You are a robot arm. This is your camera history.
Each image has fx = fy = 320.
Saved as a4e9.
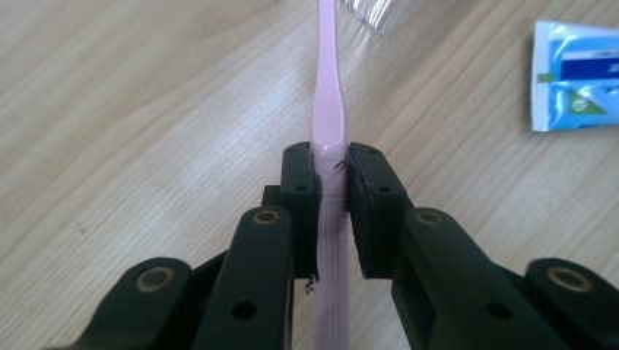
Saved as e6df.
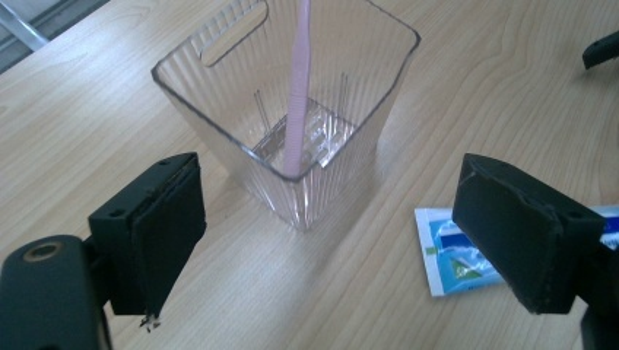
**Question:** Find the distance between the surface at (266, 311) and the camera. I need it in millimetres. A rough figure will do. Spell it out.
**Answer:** Two hundred ten millimetres.

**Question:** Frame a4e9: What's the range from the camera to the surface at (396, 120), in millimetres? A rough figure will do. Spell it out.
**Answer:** One hundred seventy-two millimetres.

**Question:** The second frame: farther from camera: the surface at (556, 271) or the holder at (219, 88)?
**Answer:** The holder at (219, 88).

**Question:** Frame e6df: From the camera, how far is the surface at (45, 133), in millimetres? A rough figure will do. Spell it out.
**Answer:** Two hundred seventy-seven millimetres.

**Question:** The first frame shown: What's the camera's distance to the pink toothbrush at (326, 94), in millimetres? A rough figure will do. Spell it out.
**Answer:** Ninety-nine millimetres.

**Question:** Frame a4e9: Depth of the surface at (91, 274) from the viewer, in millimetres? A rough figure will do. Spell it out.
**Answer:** One hundred sixty-four millimetres.

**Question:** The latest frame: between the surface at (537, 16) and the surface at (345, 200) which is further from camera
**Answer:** The surface at (537, 16).

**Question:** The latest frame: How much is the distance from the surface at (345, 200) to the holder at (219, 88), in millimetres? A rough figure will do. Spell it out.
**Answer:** One hundred nineteen millimetres.

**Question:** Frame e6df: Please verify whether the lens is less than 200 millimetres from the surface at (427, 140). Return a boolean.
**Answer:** False

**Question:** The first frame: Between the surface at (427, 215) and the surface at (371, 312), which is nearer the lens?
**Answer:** The surface at (427, 215).

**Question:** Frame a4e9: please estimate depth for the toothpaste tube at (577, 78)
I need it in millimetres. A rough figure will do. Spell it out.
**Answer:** One hundred sixty-two millimetres.

